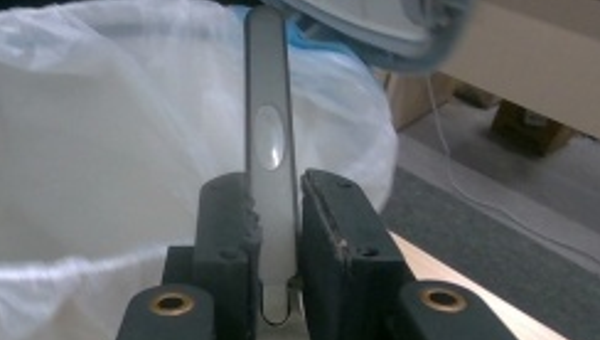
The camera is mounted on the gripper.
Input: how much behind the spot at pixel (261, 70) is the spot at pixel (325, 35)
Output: about 126 millimeters
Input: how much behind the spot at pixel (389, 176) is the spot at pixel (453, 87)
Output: about 1875 millimeters
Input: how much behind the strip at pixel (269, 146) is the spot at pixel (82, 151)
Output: about 194 millimeters
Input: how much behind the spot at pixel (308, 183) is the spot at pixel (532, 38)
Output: about 1324 millimeters
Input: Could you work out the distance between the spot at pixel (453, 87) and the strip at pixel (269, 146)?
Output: about 2066 millimeters
